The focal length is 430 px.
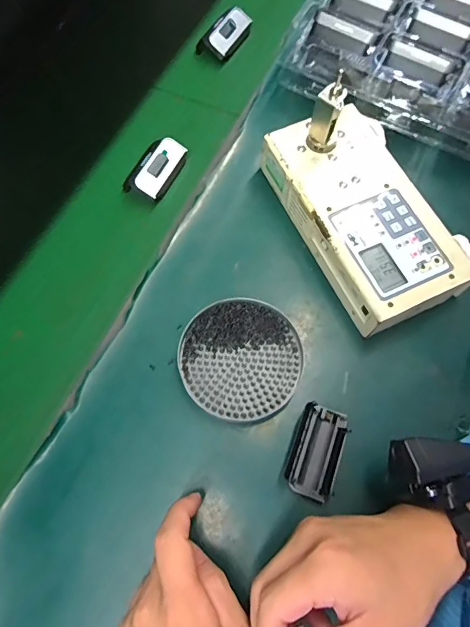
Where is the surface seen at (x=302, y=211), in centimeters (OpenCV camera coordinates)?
(6.8, -10.2, 43.0)

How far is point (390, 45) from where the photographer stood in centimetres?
45.6

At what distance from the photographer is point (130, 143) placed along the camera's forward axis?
19.95 inches

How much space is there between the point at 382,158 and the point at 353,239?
0.334ft

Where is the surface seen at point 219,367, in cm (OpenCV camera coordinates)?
(-1.5, 5.0, 39.7)

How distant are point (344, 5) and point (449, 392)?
437 millimetres

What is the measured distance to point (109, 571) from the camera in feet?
1.16

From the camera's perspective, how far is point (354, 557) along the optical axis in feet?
0.85

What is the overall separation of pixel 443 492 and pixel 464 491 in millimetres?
24

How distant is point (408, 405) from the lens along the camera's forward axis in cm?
39.7

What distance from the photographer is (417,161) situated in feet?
1.61

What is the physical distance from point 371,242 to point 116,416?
28.7cm

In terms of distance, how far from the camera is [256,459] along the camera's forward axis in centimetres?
37.6

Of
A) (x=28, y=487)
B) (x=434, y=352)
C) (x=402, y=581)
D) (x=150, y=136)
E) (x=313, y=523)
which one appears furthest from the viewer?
(x=150, y=136)

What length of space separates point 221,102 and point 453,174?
0.943ft

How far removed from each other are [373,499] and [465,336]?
0.601ft

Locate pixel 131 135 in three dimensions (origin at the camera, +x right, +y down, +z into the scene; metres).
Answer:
(-0.124, -0.213, 0.513)

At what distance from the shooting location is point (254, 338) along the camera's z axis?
405mm

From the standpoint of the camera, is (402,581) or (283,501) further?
(283,501)

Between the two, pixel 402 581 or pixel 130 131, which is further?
pixel 130 131

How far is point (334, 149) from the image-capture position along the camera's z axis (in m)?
0.44

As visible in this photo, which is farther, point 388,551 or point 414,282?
point 414,282

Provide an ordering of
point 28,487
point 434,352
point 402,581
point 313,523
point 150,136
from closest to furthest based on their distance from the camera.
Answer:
point 402,581 → point 313,523 → point 28,487 → point 434,352 → point 150,136
